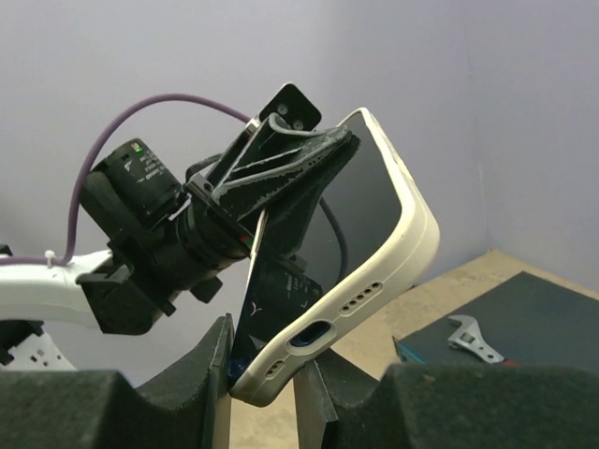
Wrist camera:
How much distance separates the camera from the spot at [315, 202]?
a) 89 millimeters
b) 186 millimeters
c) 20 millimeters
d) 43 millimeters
b)
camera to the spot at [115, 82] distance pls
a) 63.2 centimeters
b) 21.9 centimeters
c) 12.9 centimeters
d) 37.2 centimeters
a)
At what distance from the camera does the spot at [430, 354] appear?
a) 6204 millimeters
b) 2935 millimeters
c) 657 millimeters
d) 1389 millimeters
c)
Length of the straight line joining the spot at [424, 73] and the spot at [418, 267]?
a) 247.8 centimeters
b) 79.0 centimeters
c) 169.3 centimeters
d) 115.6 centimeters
b)
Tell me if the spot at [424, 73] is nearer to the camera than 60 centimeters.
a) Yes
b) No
b)
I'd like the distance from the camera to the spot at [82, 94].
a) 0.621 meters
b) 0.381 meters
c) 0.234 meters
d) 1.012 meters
a)
